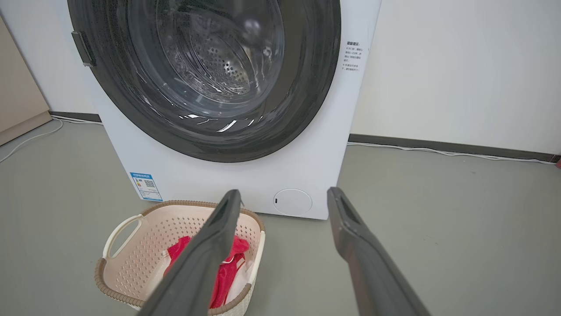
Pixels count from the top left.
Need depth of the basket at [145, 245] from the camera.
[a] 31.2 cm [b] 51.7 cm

[b] 51.7 cm

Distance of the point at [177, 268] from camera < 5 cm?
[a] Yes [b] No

[b] No

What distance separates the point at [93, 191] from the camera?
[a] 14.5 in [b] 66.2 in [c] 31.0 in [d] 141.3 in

[c] 31.0 in

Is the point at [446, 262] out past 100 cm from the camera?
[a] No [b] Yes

[a] No

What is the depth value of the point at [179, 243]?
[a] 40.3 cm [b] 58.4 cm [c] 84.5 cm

[b] 58.4 cm

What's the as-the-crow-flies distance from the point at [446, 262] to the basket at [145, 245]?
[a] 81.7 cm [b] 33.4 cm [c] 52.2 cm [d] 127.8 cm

[a] 81.7 cm

